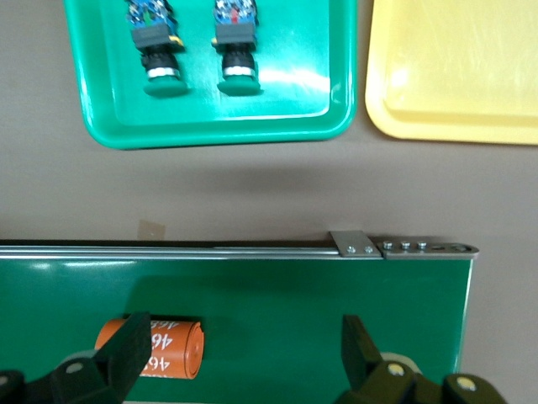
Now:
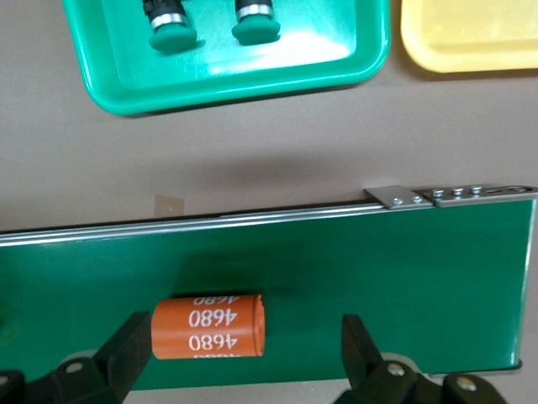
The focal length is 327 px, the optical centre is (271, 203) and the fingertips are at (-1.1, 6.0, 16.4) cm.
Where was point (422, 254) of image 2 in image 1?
[369, 299]
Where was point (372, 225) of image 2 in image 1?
[323, 269]
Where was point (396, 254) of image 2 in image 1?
[345, 297]
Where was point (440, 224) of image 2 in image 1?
[387, 274]
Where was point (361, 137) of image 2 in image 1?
[329, 185]
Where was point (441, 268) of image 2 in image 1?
[386, 312]
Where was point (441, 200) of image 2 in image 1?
[389, 253]
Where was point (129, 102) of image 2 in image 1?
[122, 138]
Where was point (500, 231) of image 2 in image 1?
[441, 284]
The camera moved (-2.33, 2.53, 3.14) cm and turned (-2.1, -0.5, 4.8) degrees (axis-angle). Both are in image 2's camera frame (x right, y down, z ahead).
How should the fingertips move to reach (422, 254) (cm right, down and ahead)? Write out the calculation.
Same point in image 1: (369, 299)
Lens distortion: small
With the camera's turn undone = (369, 299) rotated by (2.1, 0.5, -4.8) degrees = (378, 278)
Disparity in x = 378 - 422 = -44 px
Pixels from centre = 378 - 271 = 107 px
Depth = (focal length * move right - pixels from centre * move ahead) / disparity = (327 * (-2.33) - 107 * 3.14) / (-44) = (-761.91 - 335.98) / (-44) = -1097.89 / (-44) = 25.0 cm
Right of the camera ≈ 11.7 cm
Down from the camera ≈ 3.9 cm
From the fingertips = (right, down, depth) - fingertips = (11.7, 3.9, 25.0) - (-1.1, 6.0, 16.4) = (12.8, -2.1, 8.6) cm
Between the fingers? no
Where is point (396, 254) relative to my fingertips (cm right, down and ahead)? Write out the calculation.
Same point in image 1: (345, 297)
Lens distortion: small
With the camera's turn undone = (345, 297) rotated by (2.1, 0.5, -4.8) degrees = (354, 278)
Disparity in x = 354 - 396 = -42 px
Pixels from centre = 354 - 271 = 83 px
Depth = (focal length * move right - pixels from centre * move ahead) / disparity = (327 * (-2.33) - 83 * 3.14) / (-42) = (-761.91 - 260.62) / (-42) = -1022.53 / (-42) = 24.3 cm
Right of the camera = (x - centre x) * depth / focal length = (396 - 271) * 24.3 / 327 = 9.3 cm
Down from the camera = (y - centre y) * depth / focal length = (254 - 203) * 24.3 / 327 = 3.8 cm
From the fingertips = (right, down, depth) - fingertips = (9.3, 3.8, 24.3) - (-1.1, 6.0, 16.4) = (10.4, -2.2, 7.9) cm
Between the fingers? no
